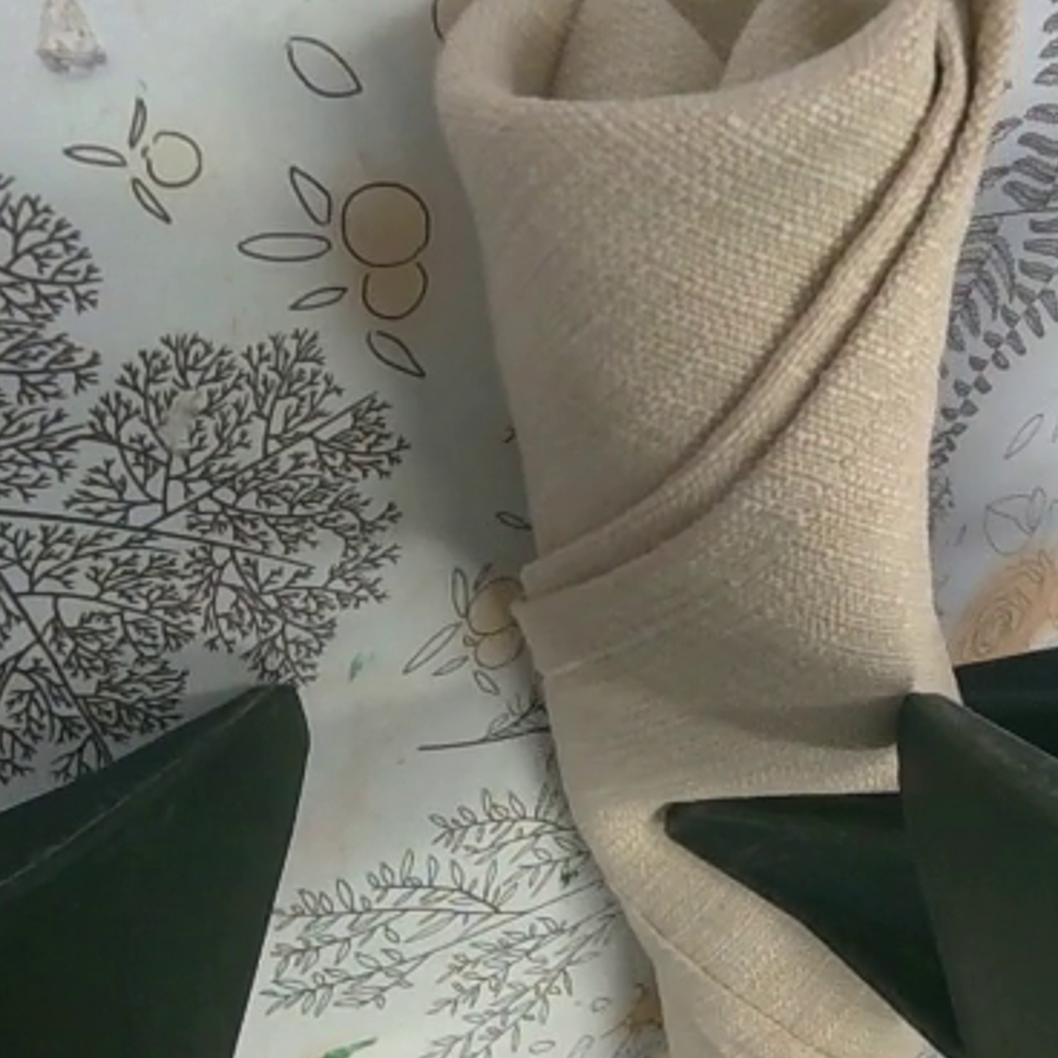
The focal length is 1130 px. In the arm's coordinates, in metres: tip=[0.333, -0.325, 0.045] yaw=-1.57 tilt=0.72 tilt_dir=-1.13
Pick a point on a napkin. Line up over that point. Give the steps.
Napkin: pixel (714, 426)
Spot straight below the gripper: (546, 675)
Offset right in the picture ≈ 0.008 m
Offset up in the picture ≈ 0.044 m
Picture right, in the arm's axes = (cos(yaw), sin(yaw)) = (cos(-1.57), sin(-1.57)) = (0.001, -1.000)
Picture up, in the arm's axes = (-sin(yaw), cos(yaw)) = (1.000, 0.001)
Move = offset right · picture right + offset up · picture up = 0.008 · (0.001, -1.000) + 0.044 · (1.000, 0.001) = (0.044, -0.008) m
Target = tip + move = (0.333, -0.325) + (0.044, -0.008) = (0.377, -0.333) m
Length of the move = √(0.044² + (-0.008)²) = 0.045 m
Lined up before moving (within 0.02 m)? 0.045 ≥ 0.02, so no
